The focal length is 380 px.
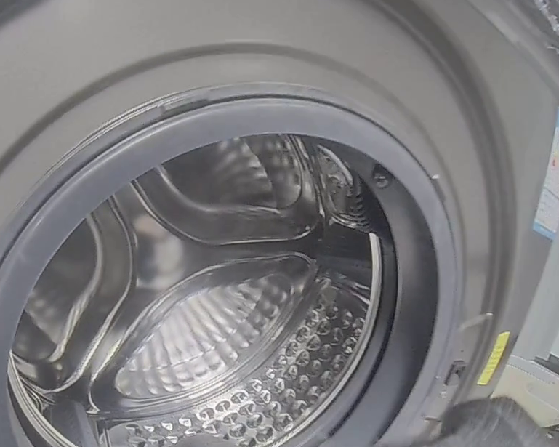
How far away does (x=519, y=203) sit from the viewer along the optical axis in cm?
29.9

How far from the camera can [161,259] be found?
45.5 cm

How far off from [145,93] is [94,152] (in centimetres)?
3.3

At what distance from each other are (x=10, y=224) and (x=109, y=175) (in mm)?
45

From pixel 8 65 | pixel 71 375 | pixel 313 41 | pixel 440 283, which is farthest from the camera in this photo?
pixel 71 375

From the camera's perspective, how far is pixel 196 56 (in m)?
0.16

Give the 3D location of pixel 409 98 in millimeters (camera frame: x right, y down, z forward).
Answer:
(78, -74, 222)

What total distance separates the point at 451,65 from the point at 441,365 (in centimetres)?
22.5

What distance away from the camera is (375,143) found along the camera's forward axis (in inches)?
8.26

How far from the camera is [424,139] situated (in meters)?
0.23

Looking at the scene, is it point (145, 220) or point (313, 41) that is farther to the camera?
point (145, 220)

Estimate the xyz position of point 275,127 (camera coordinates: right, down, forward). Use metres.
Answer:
(-0.001, -0.045, 0.177)

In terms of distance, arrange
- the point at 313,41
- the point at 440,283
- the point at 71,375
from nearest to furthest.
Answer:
the point at 313,41 < the point at 440,283 < the point at 71,375

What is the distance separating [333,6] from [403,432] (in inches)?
12.48

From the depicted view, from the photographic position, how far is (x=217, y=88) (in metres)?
0.16

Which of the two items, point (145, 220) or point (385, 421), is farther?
point (145, 220)

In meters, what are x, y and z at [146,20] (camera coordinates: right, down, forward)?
(-0.051, -0.086, 0.142)

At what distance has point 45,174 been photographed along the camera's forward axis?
13.1cm

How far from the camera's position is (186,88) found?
0.511ft

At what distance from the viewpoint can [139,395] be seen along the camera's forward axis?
0.45 metres

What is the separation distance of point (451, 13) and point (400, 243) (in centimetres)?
15.7

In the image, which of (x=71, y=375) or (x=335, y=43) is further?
(x=71, y=375)

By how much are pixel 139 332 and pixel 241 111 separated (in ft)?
1.28
